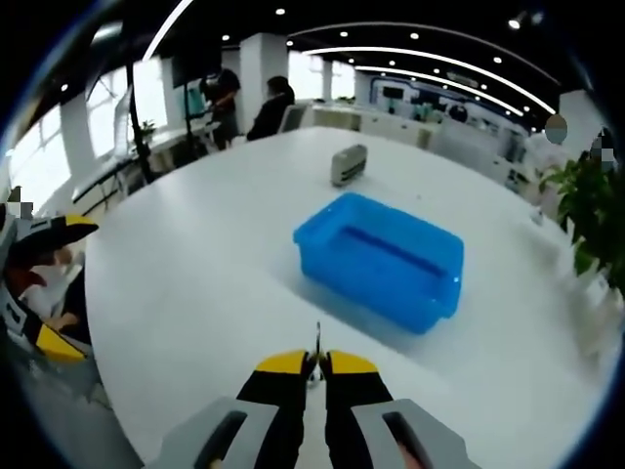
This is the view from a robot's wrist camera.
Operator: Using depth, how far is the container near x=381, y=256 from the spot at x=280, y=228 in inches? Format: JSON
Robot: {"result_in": 5.8}
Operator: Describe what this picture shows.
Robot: A gripper with black and yellow fingertips is held over a white table in an office, with an open plastic bin and a small grey object on the tabletop and people and plants around the room.
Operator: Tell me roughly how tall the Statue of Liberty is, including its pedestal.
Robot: About 93 metres
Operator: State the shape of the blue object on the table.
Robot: Rectangular, with an open top
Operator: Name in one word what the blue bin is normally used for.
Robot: Storage
